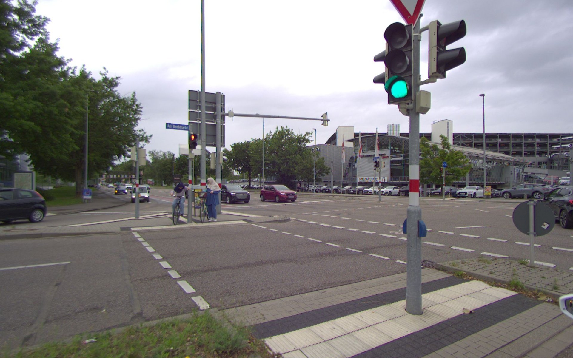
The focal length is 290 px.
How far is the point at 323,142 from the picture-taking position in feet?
255

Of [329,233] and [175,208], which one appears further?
[175,208]

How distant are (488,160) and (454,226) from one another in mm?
62635

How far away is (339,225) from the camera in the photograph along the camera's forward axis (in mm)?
9991

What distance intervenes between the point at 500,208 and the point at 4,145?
31274mm

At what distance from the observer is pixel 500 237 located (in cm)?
786

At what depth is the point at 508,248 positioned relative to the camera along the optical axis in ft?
21.9

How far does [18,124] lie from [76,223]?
15.0m

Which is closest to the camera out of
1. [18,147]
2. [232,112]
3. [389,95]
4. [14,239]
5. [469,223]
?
[389,95]

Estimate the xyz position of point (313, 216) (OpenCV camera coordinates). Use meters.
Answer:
(1.03, 1.42, 12.32)

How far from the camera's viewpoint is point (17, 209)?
1179cm

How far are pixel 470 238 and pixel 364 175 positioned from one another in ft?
186

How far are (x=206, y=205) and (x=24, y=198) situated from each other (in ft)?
25.2

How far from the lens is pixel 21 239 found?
280 inches

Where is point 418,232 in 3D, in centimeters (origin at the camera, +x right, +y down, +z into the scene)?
(384, 146, 869)

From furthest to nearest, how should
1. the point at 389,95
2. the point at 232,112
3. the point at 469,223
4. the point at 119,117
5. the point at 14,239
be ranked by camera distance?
the point at 119,117
the point at 232,112
the point at 469,223
the point at 14,239
the point at 389,95

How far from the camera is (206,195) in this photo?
11280mm

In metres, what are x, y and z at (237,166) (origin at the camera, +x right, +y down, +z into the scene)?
(-12.36, -3.50, 71.12)

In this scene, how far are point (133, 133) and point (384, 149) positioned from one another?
46.3 metres

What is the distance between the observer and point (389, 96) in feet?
10.7

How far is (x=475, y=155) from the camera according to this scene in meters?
54.7

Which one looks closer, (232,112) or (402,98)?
(402,98)

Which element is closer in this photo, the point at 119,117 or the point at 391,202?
the point at 391,202
